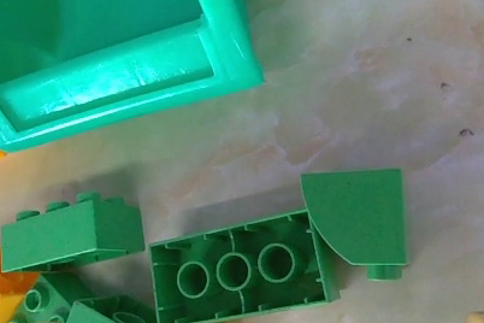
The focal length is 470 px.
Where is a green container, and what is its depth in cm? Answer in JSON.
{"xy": [71, 0], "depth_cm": 24.2}
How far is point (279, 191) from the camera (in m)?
0.19
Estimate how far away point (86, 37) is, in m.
0.23
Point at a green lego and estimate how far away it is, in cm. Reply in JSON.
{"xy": [266, 265], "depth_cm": 16.2}
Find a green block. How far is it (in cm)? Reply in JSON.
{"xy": [95, 229], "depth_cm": 17.6}
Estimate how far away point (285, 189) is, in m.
0.18
